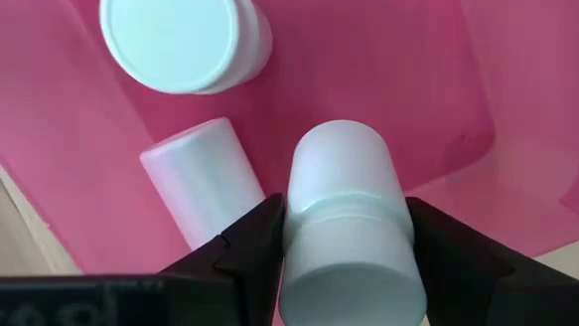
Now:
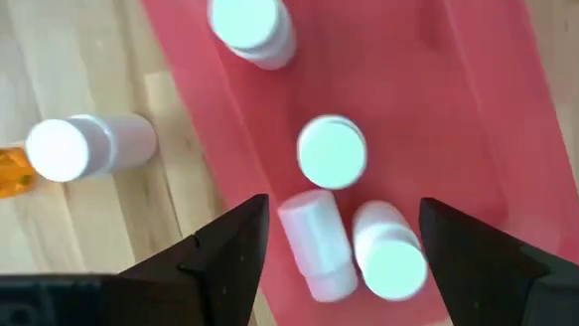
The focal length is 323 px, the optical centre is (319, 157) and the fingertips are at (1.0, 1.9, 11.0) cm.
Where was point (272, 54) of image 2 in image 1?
out of view
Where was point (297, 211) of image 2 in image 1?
[170, 153]
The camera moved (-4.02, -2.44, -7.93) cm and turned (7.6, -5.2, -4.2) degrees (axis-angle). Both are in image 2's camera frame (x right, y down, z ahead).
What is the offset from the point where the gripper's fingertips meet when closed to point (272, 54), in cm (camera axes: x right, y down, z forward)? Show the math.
Same point in image 1: out of view, so can't triangulate
Depth by eye: about 18.6 cm
Right of the camera = (x - centre x) * depth / focal length = (272 - 319) * 18.6 / 323 = -2.7 cm
Down from the camera = (y - centre y) * depth / focal length = (54 - 157) * 18.6 / 323 = -5.9 cm
Offset = (right, down, depth) - fingertips = (-2.7, -5.9, 18.6) - (1.0, 1.9, 11.0) = (-3.7, -7.8, 7.6) cm
Between the fingers? no
